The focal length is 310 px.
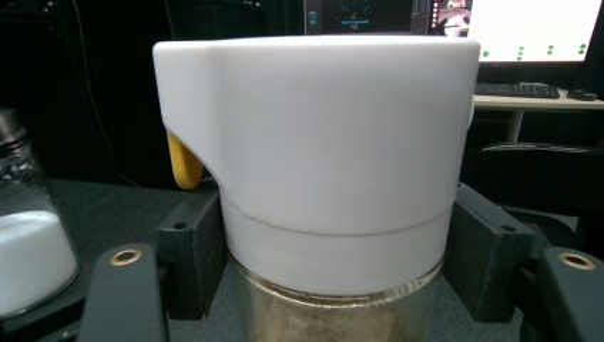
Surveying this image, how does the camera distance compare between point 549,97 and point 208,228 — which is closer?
point 208,228

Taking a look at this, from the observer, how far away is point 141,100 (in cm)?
111.3

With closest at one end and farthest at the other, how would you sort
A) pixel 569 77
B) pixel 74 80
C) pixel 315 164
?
pixel 315 164
pixel 74 80
pixel 569 77

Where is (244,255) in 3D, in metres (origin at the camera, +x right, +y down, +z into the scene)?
(-0.014, 0.020, 0.075)

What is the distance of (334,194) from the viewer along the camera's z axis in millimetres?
61

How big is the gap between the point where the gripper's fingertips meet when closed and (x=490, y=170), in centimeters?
67.6

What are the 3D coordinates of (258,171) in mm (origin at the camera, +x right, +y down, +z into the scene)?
(-9, 0, 63)

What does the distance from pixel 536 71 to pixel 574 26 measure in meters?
0.22

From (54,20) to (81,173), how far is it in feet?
1.87

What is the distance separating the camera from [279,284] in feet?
0.23

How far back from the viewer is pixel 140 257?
0.07 m

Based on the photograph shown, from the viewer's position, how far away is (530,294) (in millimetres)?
65

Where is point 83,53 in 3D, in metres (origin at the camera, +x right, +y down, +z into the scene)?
(-0.746, -0.407, 1.052)

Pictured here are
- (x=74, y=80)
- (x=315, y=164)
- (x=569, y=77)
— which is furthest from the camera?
(x=569, y=77)

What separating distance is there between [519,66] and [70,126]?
2.06 metres

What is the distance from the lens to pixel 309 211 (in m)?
0.06

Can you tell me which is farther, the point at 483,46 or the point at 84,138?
the point at 483,46

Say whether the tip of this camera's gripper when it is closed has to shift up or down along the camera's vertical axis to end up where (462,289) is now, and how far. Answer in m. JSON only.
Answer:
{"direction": "down", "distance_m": 0.022}

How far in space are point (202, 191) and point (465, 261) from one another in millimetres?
71

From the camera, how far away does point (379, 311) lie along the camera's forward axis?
0.233 feet

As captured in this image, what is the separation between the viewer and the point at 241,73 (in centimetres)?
5.6

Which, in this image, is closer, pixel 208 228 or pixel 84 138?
pixel 208 228

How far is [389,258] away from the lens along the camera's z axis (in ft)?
0.22

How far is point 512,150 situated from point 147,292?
74.0cm

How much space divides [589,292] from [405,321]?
36 mm

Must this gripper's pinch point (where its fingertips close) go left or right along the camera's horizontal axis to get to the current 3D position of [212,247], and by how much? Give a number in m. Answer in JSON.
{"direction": "left", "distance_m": 0.031}

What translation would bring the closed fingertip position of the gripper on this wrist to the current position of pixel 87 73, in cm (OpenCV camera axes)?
(-76.4, -35.8, 97.4)
